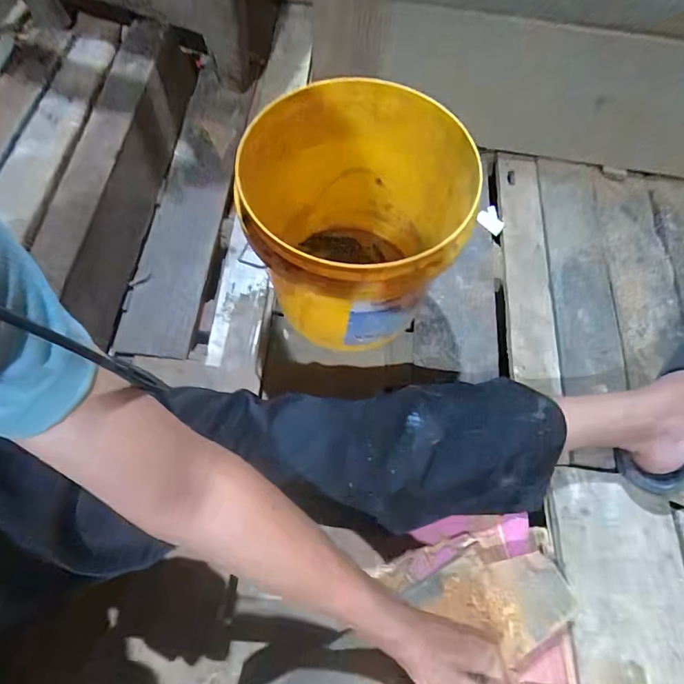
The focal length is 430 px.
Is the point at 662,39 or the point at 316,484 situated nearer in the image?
the point at 316,484

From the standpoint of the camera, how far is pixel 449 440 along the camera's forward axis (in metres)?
0.466

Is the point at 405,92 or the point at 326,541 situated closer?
the point at 326,541

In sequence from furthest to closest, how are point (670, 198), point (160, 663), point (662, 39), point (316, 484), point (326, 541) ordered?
point (670, 198)
point (662, 39)
point (160, 663)
point (316, 484)
point (326, 541)

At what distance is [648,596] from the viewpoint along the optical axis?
0.509 metres

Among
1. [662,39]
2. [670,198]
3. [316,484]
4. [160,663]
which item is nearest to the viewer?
[316,484]

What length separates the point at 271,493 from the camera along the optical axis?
1.130 feet

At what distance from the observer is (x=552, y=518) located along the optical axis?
544 millimetres

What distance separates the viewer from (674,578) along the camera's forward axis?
0.515m

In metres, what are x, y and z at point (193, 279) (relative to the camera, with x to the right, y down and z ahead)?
(-0.245, -0.103, 0.708)

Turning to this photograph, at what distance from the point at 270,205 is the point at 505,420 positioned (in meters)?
0.481

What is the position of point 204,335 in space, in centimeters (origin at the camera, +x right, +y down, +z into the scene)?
(-21.9, -1.0, 68.2)

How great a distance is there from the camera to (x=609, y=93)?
695 mm

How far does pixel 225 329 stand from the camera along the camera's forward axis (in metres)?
0.652

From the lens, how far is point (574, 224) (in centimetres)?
74.3

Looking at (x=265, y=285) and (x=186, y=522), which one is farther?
(x=265, y=285)

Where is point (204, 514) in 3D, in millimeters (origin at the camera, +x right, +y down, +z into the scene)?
(-99, 123, 308)

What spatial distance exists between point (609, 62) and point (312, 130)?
47.1 centimetres

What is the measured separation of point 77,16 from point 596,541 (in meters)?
1.398

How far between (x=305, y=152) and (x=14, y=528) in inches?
20.33

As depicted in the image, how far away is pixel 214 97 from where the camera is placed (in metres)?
0.908

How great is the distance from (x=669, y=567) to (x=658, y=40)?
73.9 centimetres

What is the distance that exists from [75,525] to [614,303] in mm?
752
